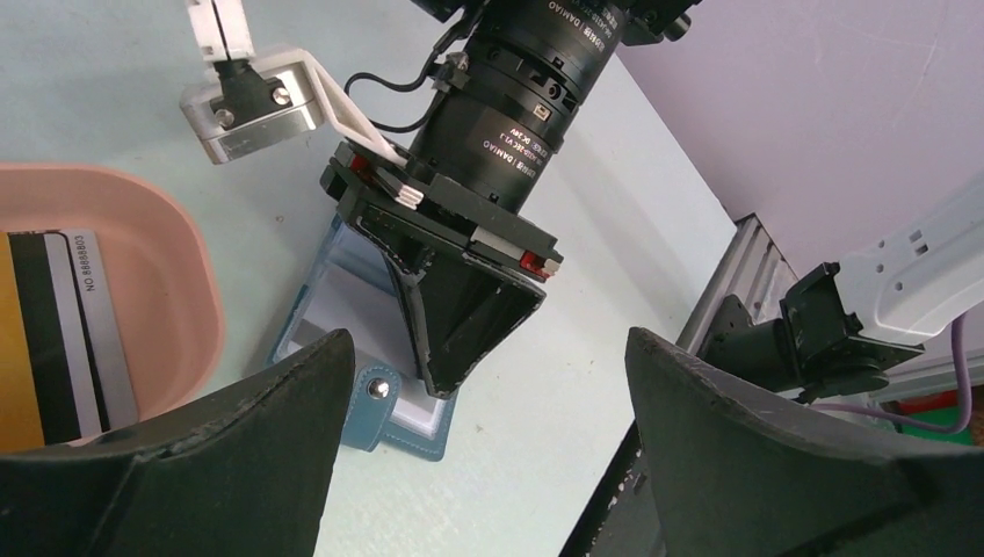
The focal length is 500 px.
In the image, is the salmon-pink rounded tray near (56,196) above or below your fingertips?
above
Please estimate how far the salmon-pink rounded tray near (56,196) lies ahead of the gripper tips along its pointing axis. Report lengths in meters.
0.065 meters
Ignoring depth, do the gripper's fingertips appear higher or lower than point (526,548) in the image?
higher
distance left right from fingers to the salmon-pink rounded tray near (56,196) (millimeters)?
left 167 millimeters
